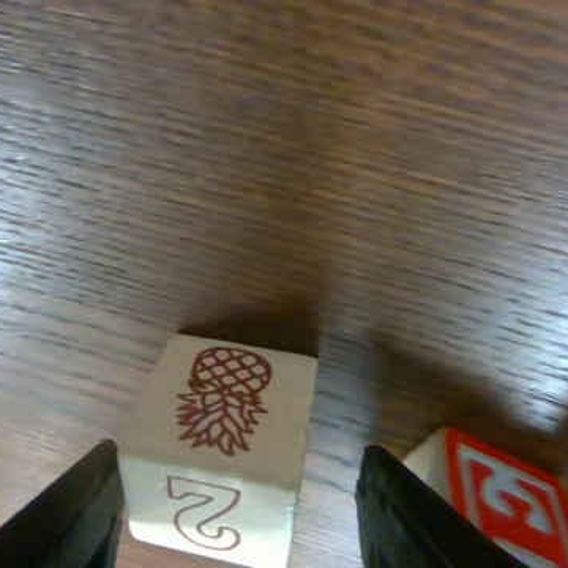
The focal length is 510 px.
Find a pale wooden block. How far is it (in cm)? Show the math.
Pixel: (213, 442)
Endpoints: (125, 434), (302, 465)
Apparent span = √((302 − 125)² + (465 − 434)²) = 180 px
True span ≈ 2.9 cm
Distance = focal length × true span / apparent span = 510 × 2.9 / 180 = 8.2 cm
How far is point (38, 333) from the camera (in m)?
0.116
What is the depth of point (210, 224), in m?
0.090
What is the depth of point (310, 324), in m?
0.097
